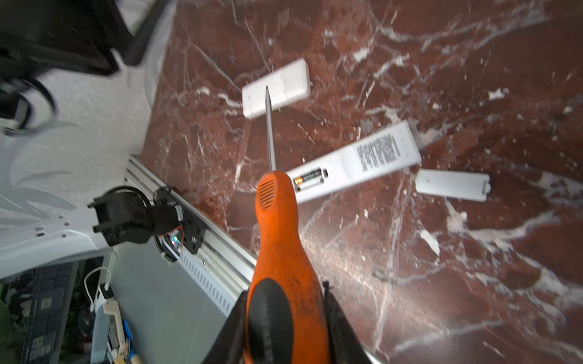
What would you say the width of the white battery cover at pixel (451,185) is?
2.7cm.
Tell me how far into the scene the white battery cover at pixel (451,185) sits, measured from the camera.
22.1cm.
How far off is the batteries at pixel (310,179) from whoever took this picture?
29.8cm.
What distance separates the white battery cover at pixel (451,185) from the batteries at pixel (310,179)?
16.2cm.
